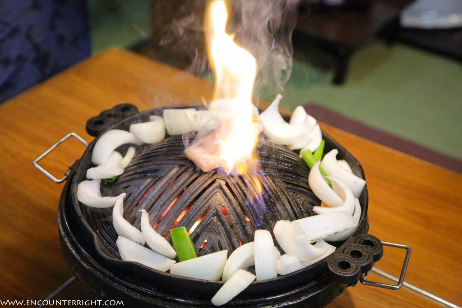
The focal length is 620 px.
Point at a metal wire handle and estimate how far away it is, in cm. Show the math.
Location: (51, 149)
Endpoints: (43, 173), (76, 134)
Apparent size = √((76 - 43)² + (173 - 134)²) = 51 px
Physical size ≈ 4.8 cm
Depth = focal length · physical size / apparent size = 620 · 4.8 / 51 = 58.4 cm
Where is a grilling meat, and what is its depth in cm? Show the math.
Location: (213, 148)
Endpoints: (192, 160), (257, 120)
Apparent size = √((257 - 192)² + (160 - 120)²) = 76 px
Physical size ≈ 6.4 cm
Depth = focal length · physical size / apparent size = 620 · 6.4 / 76 = 52.2 cm
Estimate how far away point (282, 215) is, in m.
0.51
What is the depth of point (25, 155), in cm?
71.4
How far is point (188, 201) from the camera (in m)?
0.51
